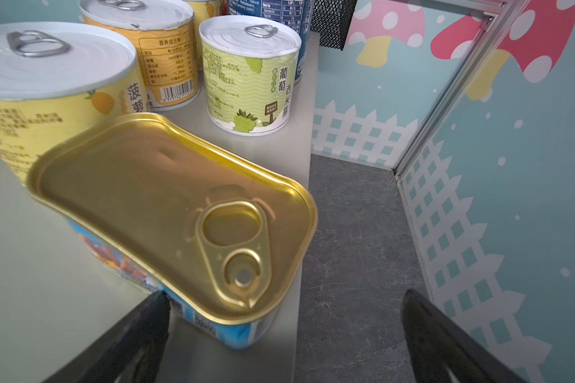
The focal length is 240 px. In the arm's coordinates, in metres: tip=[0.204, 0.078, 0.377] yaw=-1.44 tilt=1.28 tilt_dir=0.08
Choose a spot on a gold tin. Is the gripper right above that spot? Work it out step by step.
Gold tin: at (172, 208)
Going straight down, the gripper lands at: (276, 325)
Error right in the image: about -0.044 m
Error up in the image: about 0.021 m
Image right, in the arm's axes = (cos(yaw), sin(yaw)) = (cos(-1.44), sin(-1.44)) = (0.130, -0.991)
Image up, in the arm's axes = (-sin(yaw), cos(yaw)) = (0.991, 0.130)
Move = error right * image right + error up * image up = -0.044 * (0.130, -0.991) + 0.021 * (0.991, 0.130) = (0.015, 0.046) m
Goal = tip + move = (0.204, 0.078) + (0.015, 0.046) = (0.219, 0.124) m
Length of the move = sqrt(0.015^2 + 0.046^2) = 0.048 m
Lined up (within 0.02 m)? 0.048 >= 0.02, so no
